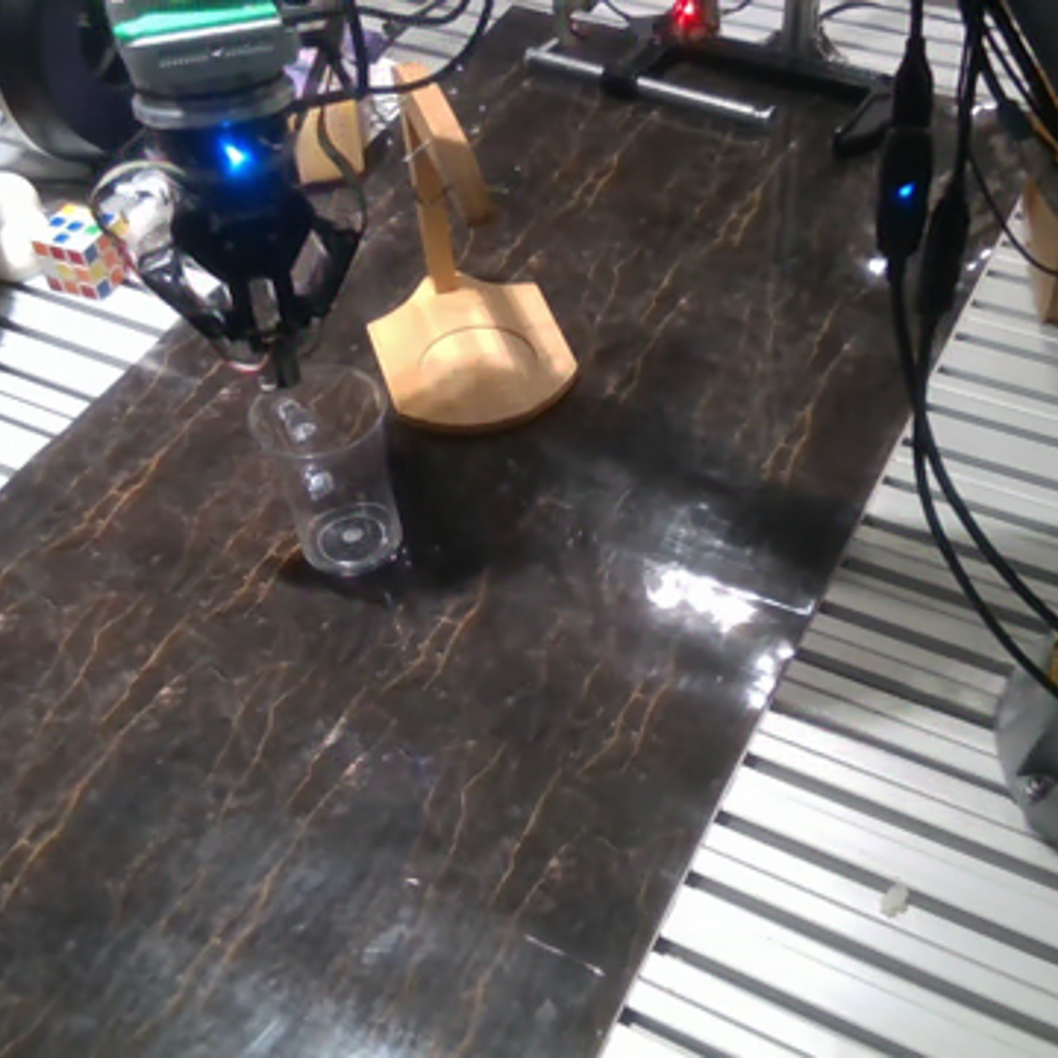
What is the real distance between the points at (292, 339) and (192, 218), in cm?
9.7
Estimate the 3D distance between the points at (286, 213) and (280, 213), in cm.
0.3
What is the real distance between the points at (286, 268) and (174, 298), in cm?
6.7
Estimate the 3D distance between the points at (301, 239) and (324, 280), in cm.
2.9
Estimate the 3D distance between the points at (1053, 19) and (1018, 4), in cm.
2.1
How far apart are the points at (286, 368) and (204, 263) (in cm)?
8.4
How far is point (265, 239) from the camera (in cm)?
78.7
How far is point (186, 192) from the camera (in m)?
0.756
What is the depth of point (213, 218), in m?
0.780
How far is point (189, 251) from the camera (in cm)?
78.5
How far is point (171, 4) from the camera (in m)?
0.701
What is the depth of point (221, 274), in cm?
79.8
